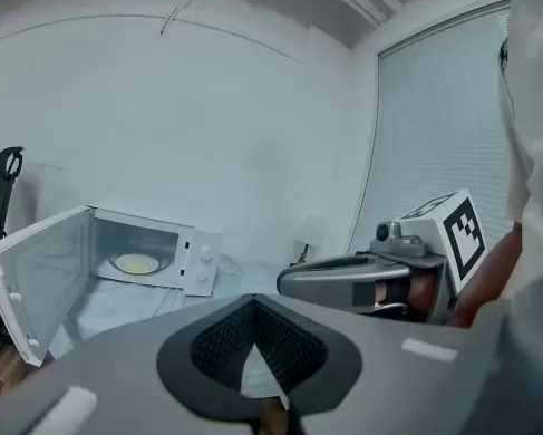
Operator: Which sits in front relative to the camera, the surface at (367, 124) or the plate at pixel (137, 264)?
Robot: That's the plate at pixel (137, 264).
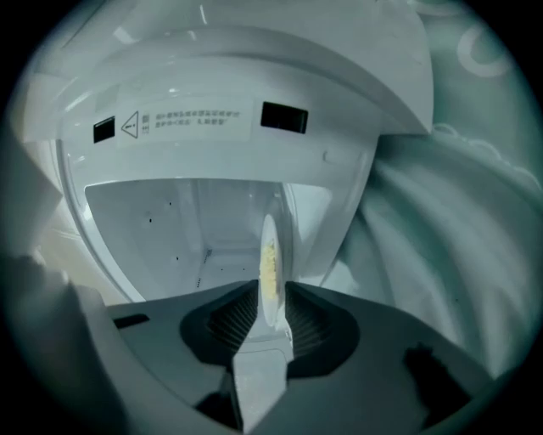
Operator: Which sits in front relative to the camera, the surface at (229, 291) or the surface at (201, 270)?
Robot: That's the surface at (229, 291).
